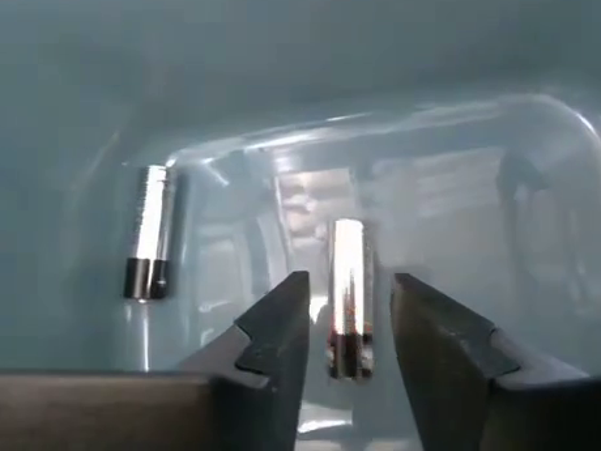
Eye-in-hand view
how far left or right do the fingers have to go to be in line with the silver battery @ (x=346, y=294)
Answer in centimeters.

0.1cm to the left.

